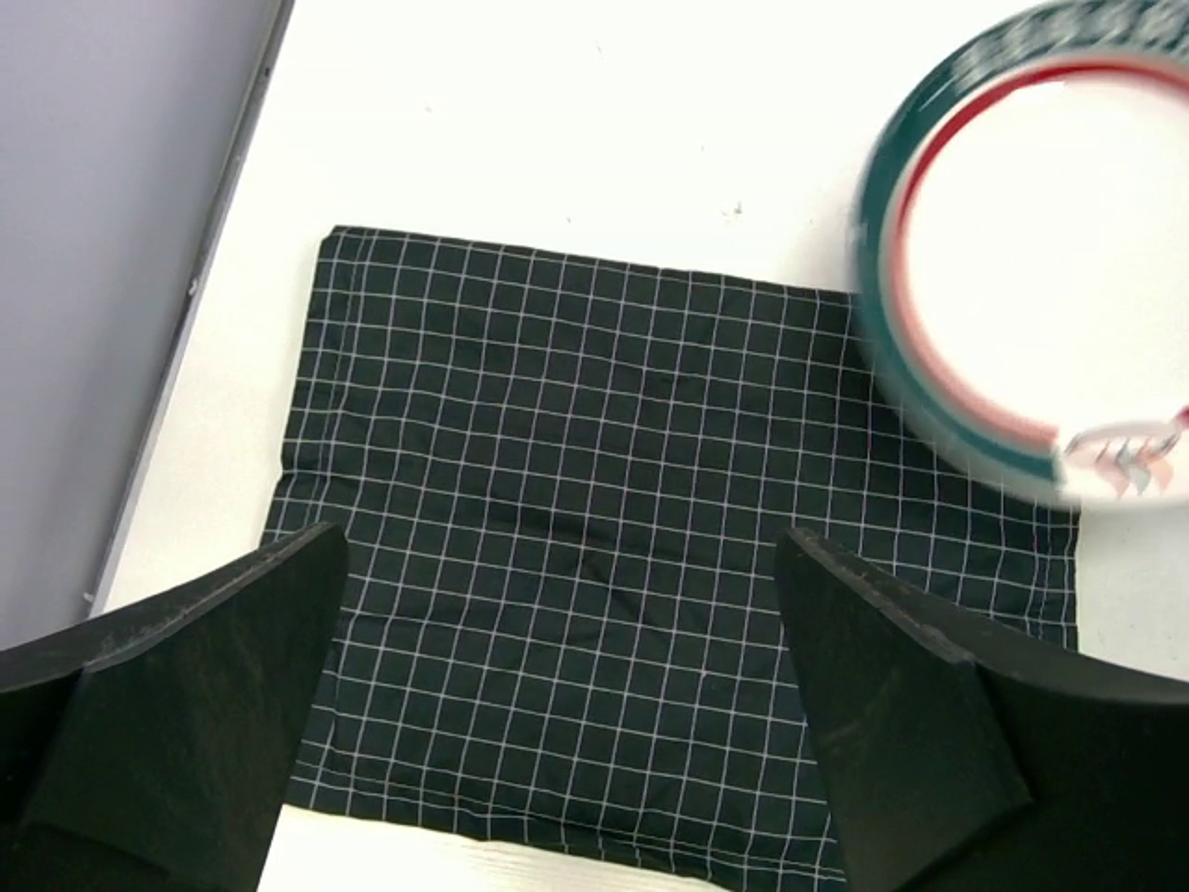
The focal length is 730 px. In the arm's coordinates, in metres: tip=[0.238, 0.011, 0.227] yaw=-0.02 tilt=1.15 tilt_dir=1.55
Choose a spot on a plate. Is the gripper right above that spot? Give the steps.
Plate: pixel (1022, 246)
Where the gripper would land: (575, 606)
Offset right in the image ≈ 0.179 m
Offset up in the image ≈ 0.135 m
Image right, in the arm's axes = (cos(yaw), sin(yaw)) = (cos(-0.02), sin(-0.02)) = (1.000, -0.020)
Image up, in the arm's axes = (-sin(yaw), cos(yaw)) = (0.020, 1.000)
Move = offset right × image right + offset up × image up = 0.179 × (1.000, -0.020) + 0.135 × (0.020, 1.000) = (0.182, 0.131) m
Target = tip + move = (0.238, 0.011) + (0.182, 0.131) = (0.420, 0.142) m
Length of the move = √(0.182² + 0.131²) = 0.224 m
Lined up (within 0.02 m)? 0.224 ≥ 0.02, so no
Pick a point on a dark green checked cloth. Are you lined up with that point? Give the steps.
Dark green checked cloth: pixel (563, 454)
Where the gripper would land: (575, 606)
Offset right in the image ≈ -0.006 m
Offset up in the image ≈ 0.075 m
Image right, in the arm's axes = (cos(yaw), sin(yaw)) = (cos(-0.02), sin(-0.02)) = (1.000, -0.020)
Image up, in the arm's axes = (-sin(yaw), cos(yaw)) = (0.020, 1.000)
Move = offset right × image right + offset up × image up = -0.006 × (1.000, -0.020) + 0.075 × (0.020, 1.000) = (-0.005, 0.075) m
Target = tip + move = (0.238, 0.011) + (-0.005, 0.075) = (0.233, 0.086) m
Length of the move = √((-0.005)² + 0.075²) = 0.075 m
Lined up (within 0.02 m)? 0.075 ≥ 0.02, so no
